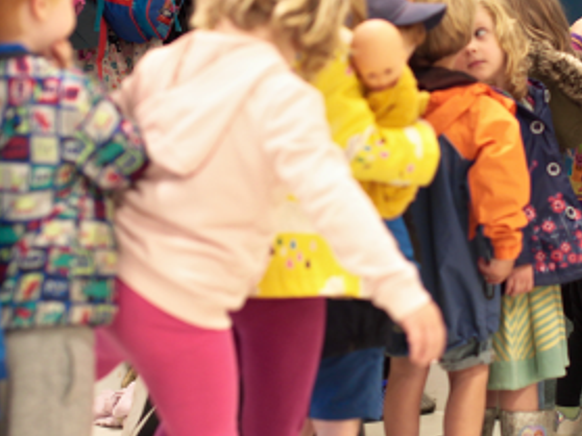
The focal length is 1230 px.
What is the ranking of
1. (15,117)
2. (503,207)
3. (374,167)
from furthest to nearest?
1. (503,207)
2. (374,167)
3. (15,117)

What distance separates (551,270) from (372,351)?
1.74 feet

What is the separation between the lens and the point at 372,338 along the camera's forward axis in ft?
6.74

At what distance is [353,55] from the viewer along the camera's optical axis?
1843 millimetres

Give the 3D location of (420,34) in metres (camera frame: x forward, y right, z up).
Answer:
(2.13, 0.23, 0.32)

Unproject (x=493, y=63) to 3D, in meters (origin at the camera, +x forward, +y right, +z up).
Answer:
(2.40, 0.40, 0.30)

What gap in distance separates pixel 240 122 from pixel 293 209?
0.93 feet

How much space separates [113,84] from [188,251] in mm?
2067

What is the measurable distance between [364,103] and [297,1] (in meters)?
0.28

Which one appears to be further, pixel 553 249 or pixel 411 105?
pixel 553 249

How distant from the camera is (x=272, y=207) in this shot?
65.6 inches

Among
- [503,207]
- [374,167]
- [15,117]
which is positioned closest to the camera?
[15,117]

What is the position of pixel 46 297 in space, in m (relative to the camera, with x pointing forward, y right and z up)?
(1.55, -0.30, -0.10)

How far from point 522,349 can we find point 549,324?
0.08 m

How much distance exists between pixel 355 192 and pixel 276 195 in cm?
16

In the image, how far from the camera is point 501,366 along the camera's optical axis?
2.49 metres

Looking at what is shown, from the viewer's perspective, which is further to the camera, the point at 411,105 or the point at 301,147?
the point at 411,105

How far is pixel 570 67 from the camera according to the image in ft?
8.18

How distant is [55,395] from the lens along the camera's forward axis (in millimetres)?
1567

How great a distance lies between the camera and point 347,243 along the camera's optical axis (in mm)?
1516

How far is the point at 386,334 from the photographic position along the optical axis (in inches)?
82.3

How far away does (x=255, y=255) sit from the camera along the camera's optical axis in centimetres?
166
